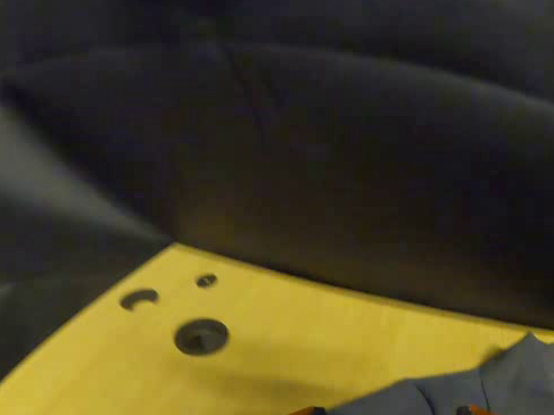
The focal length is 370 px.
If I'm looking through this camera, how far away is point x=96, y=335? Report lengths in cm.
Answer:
about 35.2cm
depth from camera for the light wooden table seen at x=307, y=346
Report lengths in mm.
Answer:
about 327mm
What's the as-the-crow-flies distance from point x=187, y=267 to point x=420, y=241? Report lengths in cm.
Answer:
about 31.4cm
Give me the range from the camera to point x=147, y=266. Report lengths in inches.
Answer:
about 19.2in
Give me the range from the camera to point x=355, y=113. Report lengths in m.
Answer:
about 0.239m
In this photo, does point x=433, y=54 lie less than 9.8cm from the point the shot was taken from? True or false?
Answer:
false
